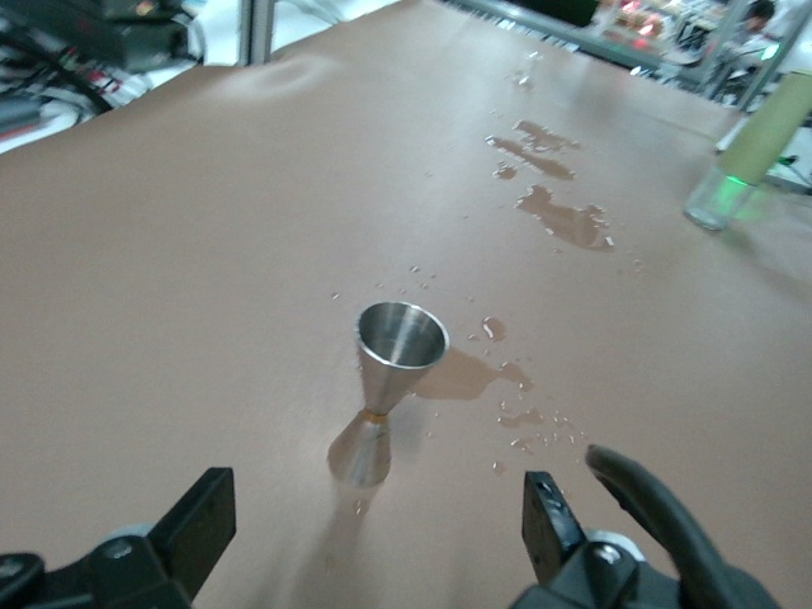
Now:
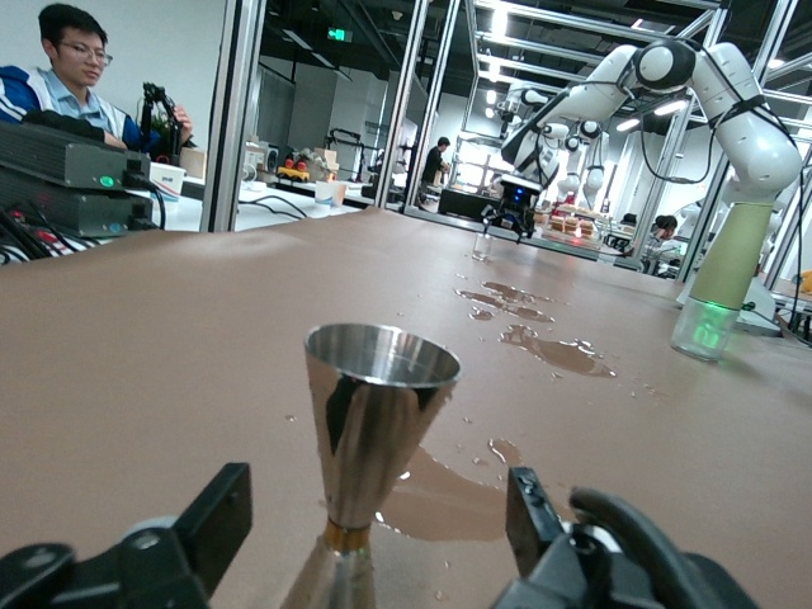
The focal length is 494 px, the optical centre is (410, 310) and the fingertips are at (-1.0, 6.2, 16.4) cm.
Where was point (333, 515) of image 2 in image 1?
[367, 407]
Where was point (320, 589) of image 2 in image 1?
[358, 439]
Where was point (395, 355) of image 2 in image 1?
[412, 319]
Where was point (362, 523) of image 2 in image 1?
[385, 412]
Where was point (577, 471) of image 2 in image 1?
[546, 348]
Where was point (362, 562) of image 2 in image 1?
[383, 428]
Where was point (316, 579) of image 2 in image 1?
[357, 436]
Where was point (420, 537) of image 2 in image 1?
[421, 396]
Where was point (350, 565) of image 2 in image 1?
[377, 429]
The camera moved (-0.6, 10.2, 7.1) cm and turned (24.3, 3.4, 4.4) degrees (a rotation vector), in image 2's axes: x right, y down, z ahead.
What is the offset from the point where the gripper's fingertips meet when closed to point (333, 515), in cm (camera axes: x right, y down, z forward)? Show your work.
Same point in image 1: (367, 407)
Lens distortion: small
Corrected for the turn = (367, 407) rotated by (-24.3, -3.4, -4.4) degrees = (343, 668)
Disparity in y = 668 - 515 = 153 px
Pixels from centre = 668 - 310 = 358 px
Depth = (focal length × move down - pixels from centre × move ahead) / disparity = (494 × 10.2 - 358 × 7.1) / 153 = (5038.8 - 2541.8) / 153 = 2497 / 153 = 16.3 cm
Right of the camera = (x - centre x) × depth / focal length = (333 - 410) × 16.3 / 494 = -2.5 cm
Down from the camera = (y - centre y) × depth / focal length = (515 - 310) × 16.3 / 494 = 6.8 cm
From the fingertips = (right, down, depth) - fingertips = (-2.5, 6.8, 16.3) - (-1.0, 6.2, 16.4) = (-1.5, 0.6, -0.1) cm
Between the fingers? yes
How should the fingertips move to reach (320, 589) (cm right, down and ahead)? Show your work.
Same point in image 1: (358, 439)
Lens distortion: small
Corrected for the turn = (358, 439) rotated by (-24.3, -3.4, -4.4) degrees = (333, 718)
Disparity in y = 718 - 589 = 129 px
Pixels from centre = 718 - 310 = 408 px
Depth = (focal length × move down - pixels from centre × move ahead) / disparity = (494 × 10.2 - 408 × 7.1) / 129 = (5038.8 - 2896.8) / 129 = 2142 / 129 = 16.6 cm
Right of the camera = (x - centre x) × depth / focal length = (320 - 410) × 16.6 / 494 = -3.0 cm
Down from the camera = (y - centre y) × depth / focal length = (589 - 310) × 16.6 / 494 = 9.4 cm
From the fingertips = (right, down, depth) - fingertips = (-3.0, 9.4, 16.6) - (-1.0, 6.2, 16.4) = (-2.0, 3.2, 0.2) cm
Between the fingers? no
